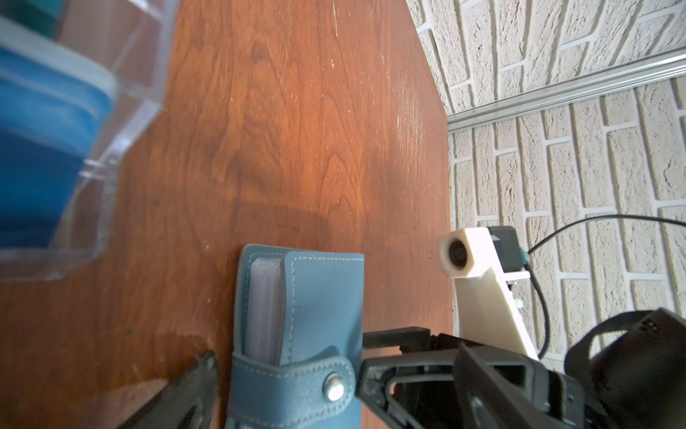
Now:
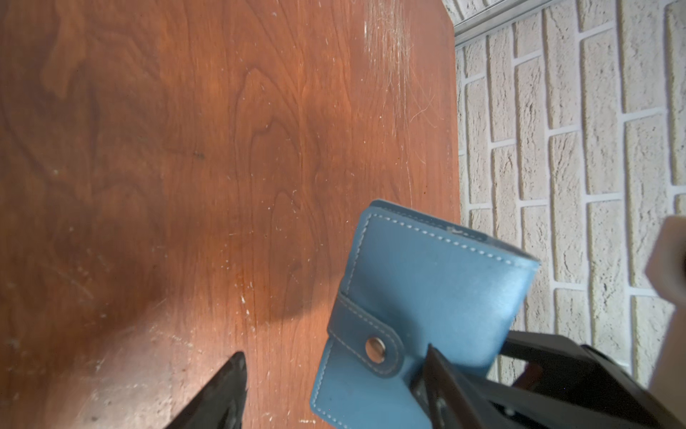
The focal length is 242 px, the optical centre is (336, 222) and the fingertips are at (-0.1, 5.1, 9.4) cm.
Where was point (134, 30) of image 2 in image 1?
[270, 126]
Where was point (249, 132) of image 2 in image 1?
[327, 207]
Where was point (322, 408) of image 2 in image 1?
out of view
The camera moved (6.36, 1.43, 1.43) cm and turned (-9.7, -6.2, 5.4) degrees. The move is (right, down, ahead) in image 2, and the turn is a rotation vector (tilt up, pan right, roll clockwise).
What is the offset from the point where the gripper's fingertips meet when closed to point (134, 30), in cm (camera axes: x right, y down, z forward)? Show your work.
Match in image 1: (270, 126)
Lens distortion: small
Without the rotation = (270, 126) rotated by (9.7, 6.2, -5.4) degrees = (282, 84)
Disparity in x = 282 - 134 = 148 px
Pixels from centre = 282 - 336 = -54 px
Depth = (focal length * move right - pixels from centre * move ahead) / disparity = (242 * 6.36 - (-54) * 1.43) / 148 = (1539.12 - (-77.22)) / 148 = 1616.34 / 148 = 10.9 cm
Right of the camera: about -9.1 cm
Down from the camera: about -8.1 cm
From the fingertips = (right, down, depth) - fingertips = (-9.1, -8.1, 10.9) - (-0.1, 5.1, 9.4) = (-9.0, -13.2, 1.5) cm
Would the fingertips close on that exact spot? no
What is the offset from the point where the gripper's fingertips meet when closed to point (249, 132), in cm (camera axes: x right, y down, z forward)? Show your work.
Match in image 1: (327, 207)
Lens distortion: small
Without the rotation = (327, 207) rotated by (9.7, 6.2, -5.4) degrees = (350, 165)
Disparity in x = 350 - 249 = 101 px
Pixels from centre = 350 - 336 = 14 px
Depth = (focal length * move right - pixels from centre * move ahead) / disparity = (242 * 6.36 - 14 * 1.43) / 101 = (1539.12 - 20.02) / 101 = 1519.1 / 101 = 15.0 cm
Right of the camera: about -5.4 cm
Down from the camera: about -5.2 cm
From the fingertips = (right, down, depth) - fingertips = (-5.4, -5.2, 15.0) - (-0.1, 5.1, 9.4) = (-5.3, -10.3, 5.6) cm
Would the fingertips close on that exact spot? no
